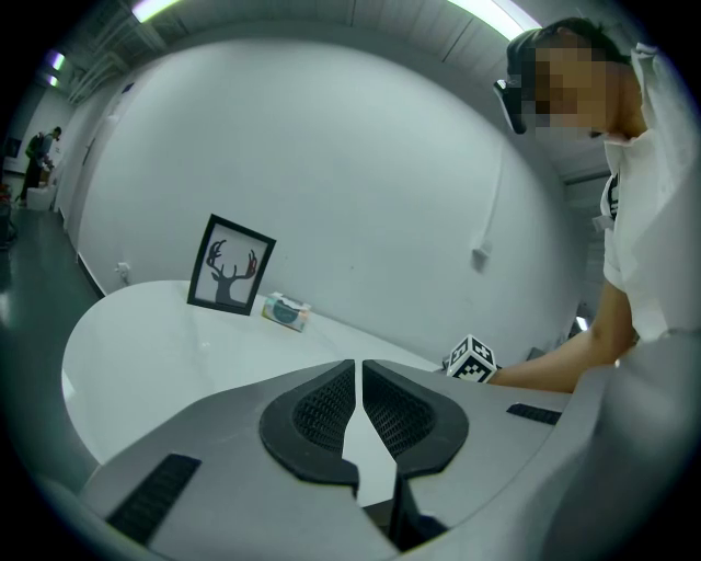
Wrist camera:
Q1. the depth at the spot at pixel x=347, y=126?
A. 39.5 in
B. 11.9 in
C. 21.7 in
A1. C

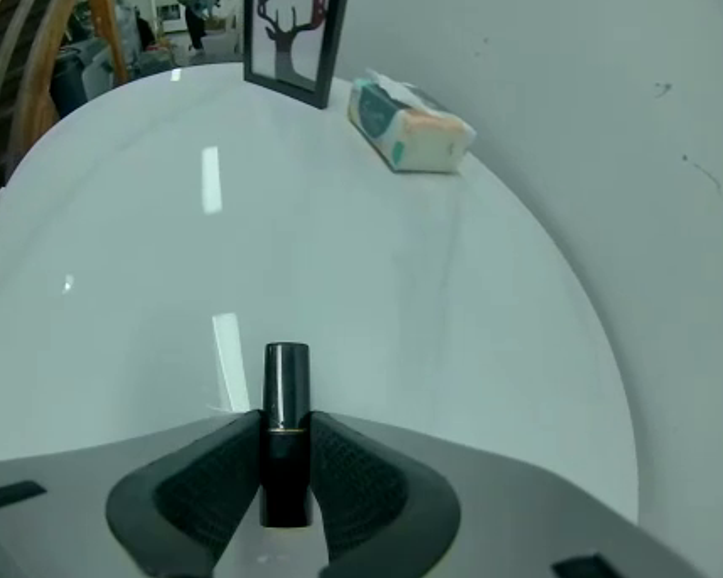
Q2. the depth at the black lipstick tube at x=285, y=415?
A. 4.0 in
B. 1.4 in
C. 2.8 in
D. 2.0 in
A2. A

